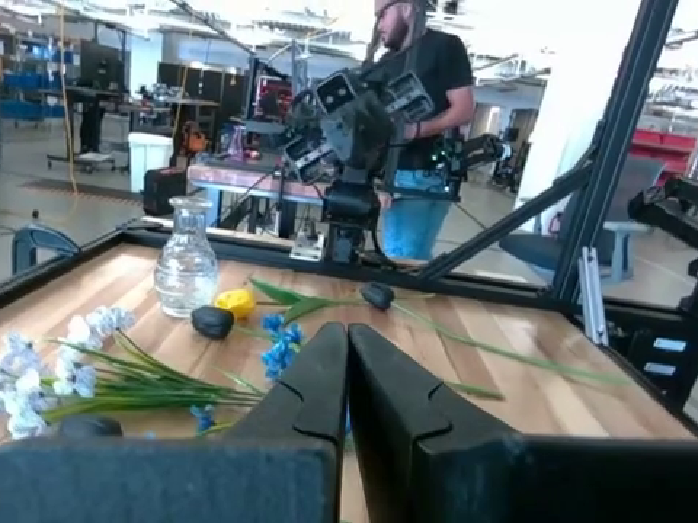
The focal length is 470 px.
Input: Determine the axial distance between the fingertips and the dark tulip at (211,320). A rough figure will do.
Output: 36 centimeters
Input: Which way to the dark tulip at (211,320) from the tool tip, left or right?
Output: left
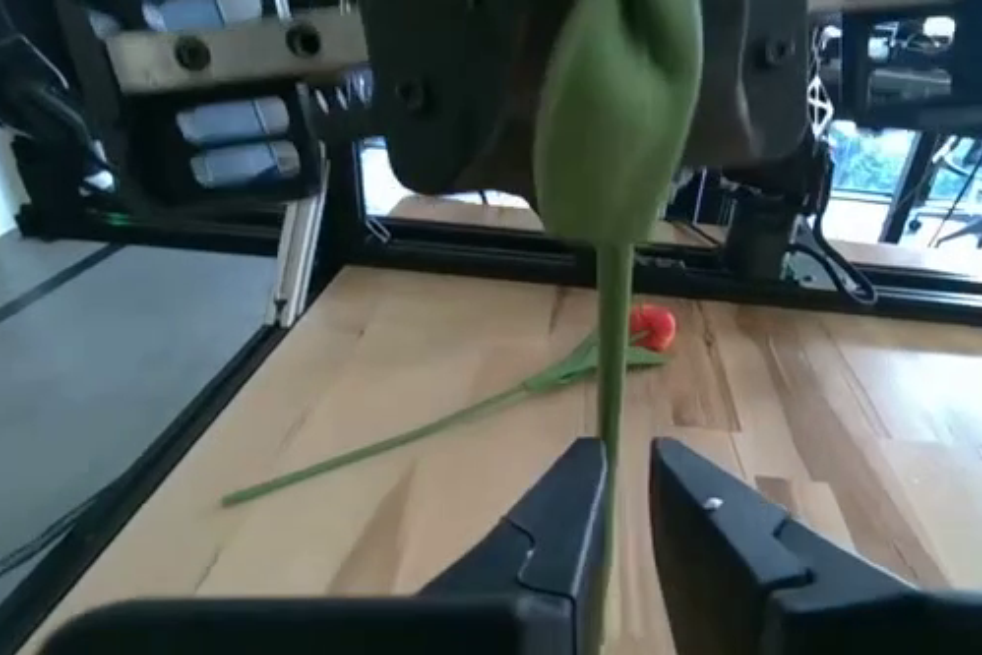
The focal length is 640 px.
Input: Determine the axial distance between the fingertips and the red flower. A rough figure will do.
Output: 35 centimeters
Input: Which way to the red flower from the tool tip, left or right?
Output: right
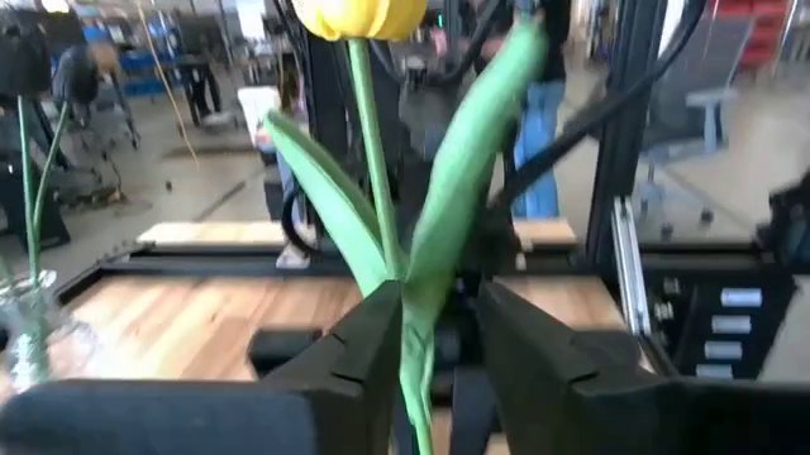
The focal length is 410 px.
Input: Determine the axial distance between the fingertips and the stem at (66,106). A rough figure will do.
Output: 27 centimeters
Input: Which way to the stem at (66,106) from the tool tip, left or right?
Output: left
